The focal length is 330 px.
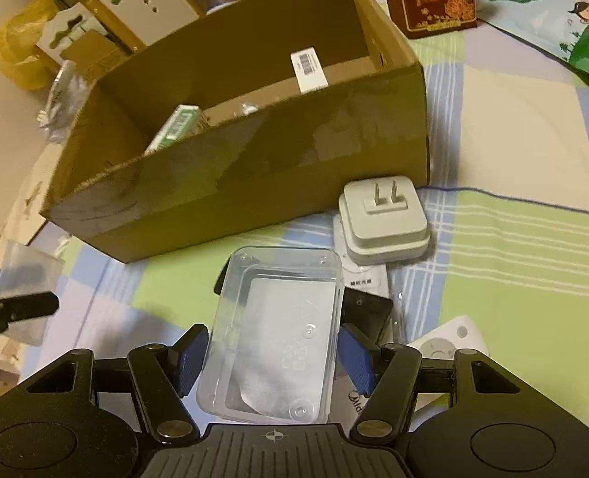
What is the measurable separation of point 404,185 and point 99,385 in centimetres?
23.0

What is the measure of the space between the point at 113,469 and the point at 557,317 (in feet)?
0.88

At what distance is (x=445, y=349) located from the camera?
19.1 cm

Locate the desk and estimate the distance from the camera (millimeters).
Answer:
[524,253], 218 millimeters

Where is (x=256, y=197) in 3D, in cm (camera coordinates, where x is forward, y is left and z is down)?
(26.6, 3.0, -3.3)

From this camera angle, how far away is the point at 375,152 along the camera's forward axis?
0.754ft

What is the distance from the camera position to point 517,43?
0.30 meters

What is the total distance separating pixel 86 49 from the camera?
885mm

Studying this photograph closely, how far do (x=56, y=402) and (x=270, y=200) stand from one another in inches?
9.03

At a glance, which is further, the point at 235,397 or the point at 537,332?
the point at 537,332

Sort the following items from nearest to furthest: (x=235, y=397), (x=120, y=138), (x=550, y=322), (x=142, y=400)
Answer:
(x=142, y=400), (x=235, y=397), (x=550, y=322), (x=120, y=138)

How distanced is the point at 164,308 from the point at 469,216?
0.29m

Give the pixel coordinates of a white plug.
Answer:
[384,221]

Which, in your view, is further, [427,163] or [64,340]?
[64,340]

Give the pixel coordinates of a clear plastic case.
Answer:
(275, 330)

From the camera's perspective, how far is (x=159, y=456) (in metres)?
0.05

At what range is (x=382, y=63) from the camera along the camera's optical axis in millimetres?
272

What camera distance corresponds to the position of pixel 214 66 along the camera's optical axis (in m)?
0.36

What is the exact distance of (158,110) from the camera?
409 mm

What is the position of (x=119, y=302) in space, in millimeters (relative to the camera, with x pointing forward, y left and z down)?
(331, 190, 69)
